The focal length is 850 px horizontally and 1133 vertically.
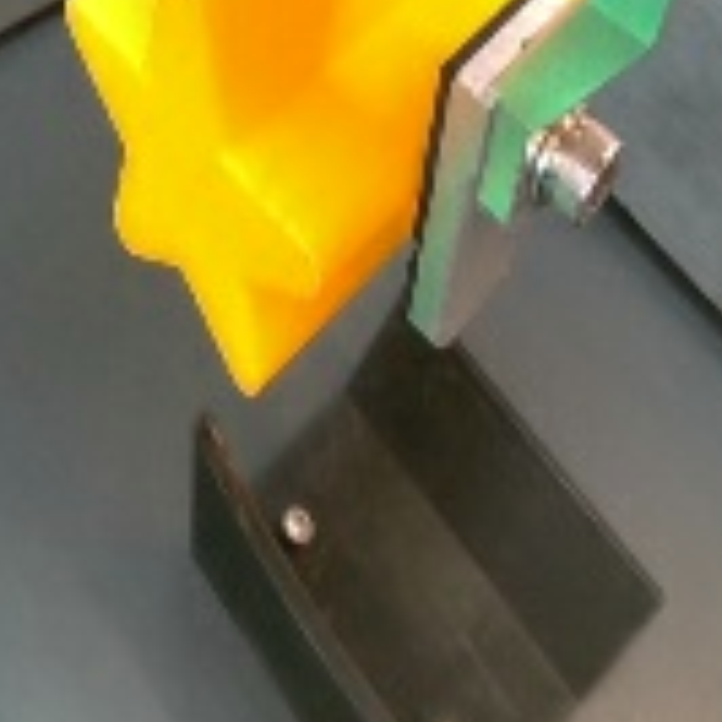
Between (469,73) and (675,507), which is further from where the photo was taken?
(675,507)

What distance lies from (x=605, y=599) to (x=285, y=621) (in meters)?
0.11

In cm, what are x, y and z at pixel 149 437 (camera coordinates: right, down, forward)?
(-8.2, 2.2, 32.1)

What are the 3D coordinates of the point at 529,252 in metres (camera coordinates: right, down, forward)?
(0.074, -0.037, 0.391)

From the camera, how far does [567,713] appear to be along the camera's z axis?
303 millimetres

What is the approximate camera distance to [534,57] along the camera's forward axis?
0.370ft

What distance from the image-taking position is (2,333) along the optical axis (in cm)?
32.6

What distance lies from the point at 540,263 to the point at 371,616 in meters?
0.15

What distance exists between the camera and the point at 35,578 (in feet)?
0.96

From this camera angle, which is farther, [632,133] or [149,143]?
[632,133]

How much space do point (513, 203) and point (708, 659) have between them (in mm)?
256

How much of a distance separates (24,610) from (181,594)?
5.5 centimetres

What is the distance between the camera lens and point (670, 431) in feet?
1.20

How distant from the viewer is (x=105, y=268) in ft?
1.14

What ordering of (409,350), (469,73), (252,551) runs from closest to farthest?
1. (469,73)
2. (252,551)
3. (409,350)

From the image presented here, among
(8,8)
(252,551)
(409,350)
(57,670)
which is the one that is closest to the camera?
(252,551)

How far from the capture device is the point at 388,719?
238mm

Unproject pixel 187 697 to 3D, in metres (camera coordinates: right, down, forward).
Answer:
(-0.059, 0.086, 0.286)

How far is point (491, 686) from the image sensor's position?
0.30m

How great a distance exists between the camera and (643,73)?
0.39 meters

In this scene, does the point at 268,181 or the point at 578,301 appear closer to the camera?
the point at 268,181

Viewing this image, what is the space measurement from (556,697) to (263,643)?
103 millimetres
